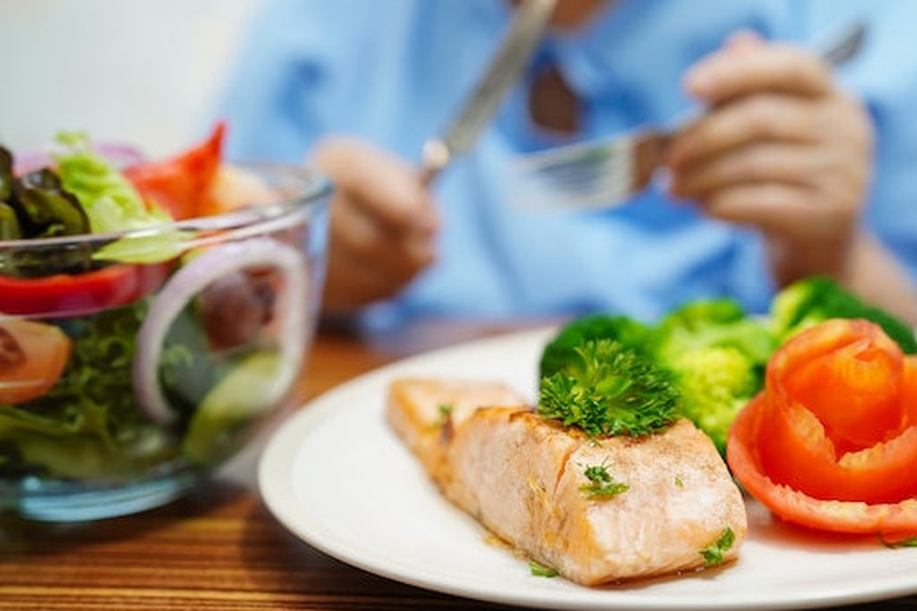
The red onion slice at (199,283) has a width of 5.8 cm.
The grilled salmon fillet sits 42.7 cm from the camera.
